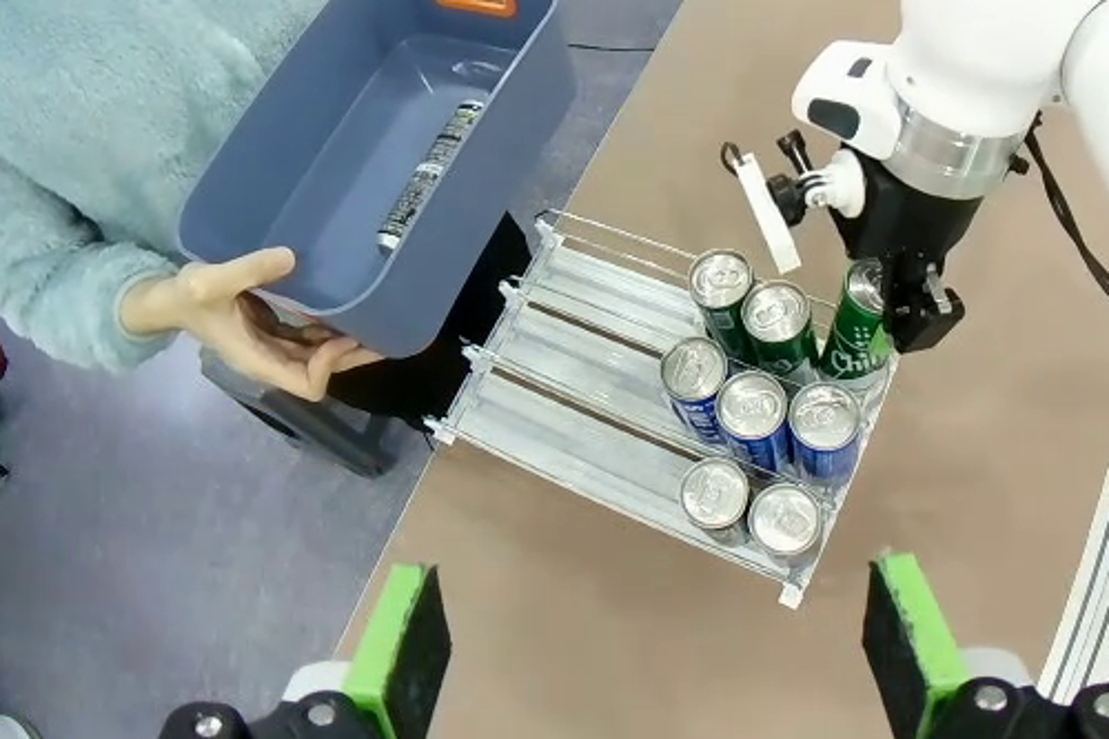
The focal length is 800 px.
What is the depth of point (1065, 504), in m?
0.63
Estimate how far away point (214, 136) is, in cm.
56.2
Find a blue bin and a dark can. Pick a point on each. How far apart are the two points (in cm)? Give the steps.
Blue bin: pixel (322, 154), depth: about 60.7 cm
Dark can: pixel (750, 398), depth: about 57.2 cm
Offset in the image plane: about 39.3 cm
Depth offset = 60.7 - 57.2 = 3.5 cm
Total distance = sqrt(offset in the image plane^2 + depth offset^2) = sqrt(39.3^2 + 3.5^2) = 39.5 cm
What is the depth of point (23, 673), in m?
1.66
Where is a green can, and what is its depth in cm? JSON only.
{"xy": [859, 351], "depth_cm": 58.5}
